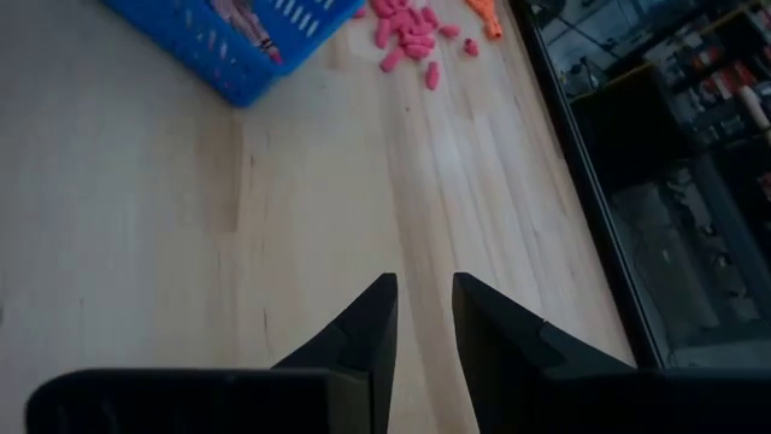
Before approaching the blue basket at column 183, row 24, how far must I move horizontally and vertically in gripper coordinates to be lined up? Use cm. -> Left by 11.6 cm, then up by 7.9 cm.
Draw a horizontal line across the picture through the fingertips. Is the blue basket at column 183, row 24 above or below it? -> Above.
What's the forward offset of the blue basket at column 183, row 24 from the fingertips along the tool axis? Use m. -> 0.125 m.
